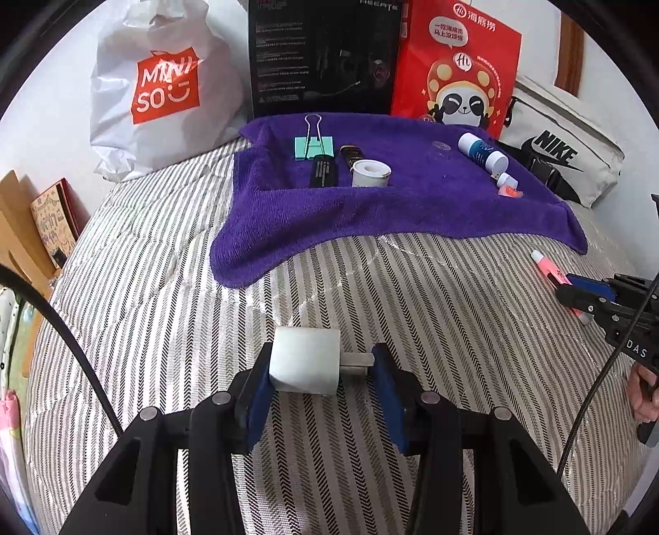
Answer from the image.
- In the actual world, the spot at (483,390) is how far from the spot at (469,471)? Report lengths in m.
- 0.046 metres
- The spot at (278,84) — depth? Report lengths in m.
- 0.261 metres
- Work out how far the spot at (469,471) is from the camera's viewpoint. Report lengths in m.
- 0.083 metres
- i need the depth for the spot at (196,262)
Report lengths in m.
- 0.165 metres
